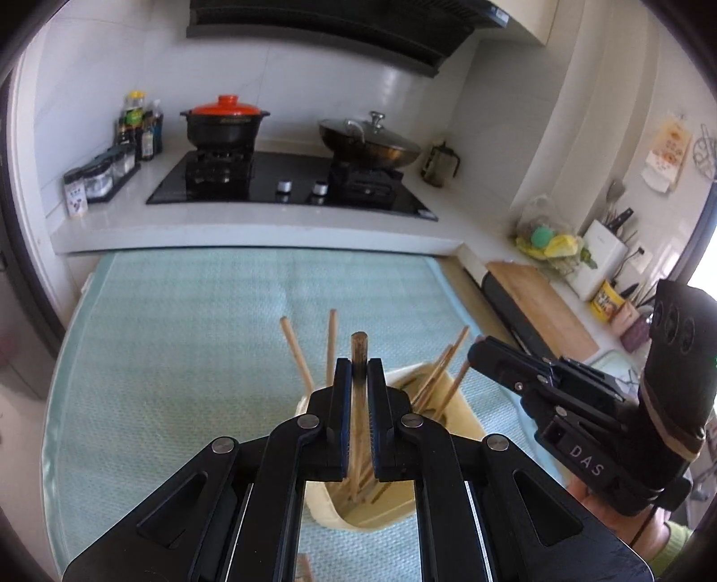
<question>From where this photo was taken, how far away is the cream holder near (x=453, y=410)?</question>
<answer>about 25.6 cm</answer>
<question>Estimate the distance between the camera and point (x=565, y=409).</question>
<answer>about 9.2 cm</answer>
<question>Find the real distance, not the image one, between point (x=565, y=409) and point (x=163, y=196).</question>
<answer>about 71.8 cm</answer>
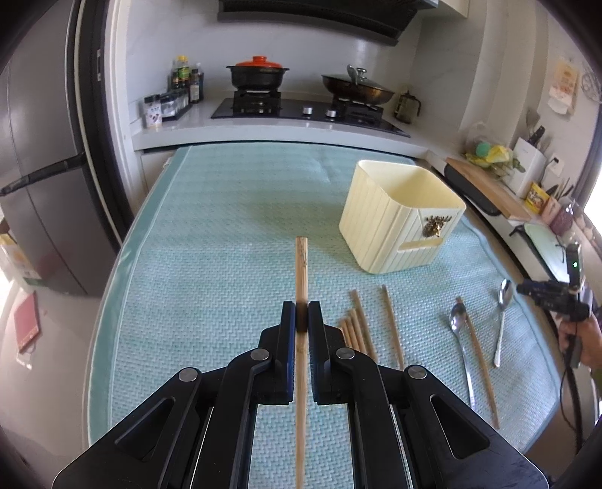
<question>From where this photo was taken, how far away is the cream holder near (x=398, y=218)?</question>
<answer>about 26.0 cm</answer>
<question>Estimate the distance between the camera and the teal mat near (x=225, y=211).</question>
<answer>about 39.9 cm</answer>
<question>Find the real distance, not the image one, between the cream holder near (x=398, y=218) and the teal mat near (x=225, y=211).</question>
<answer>about 28.9 cm</answer>
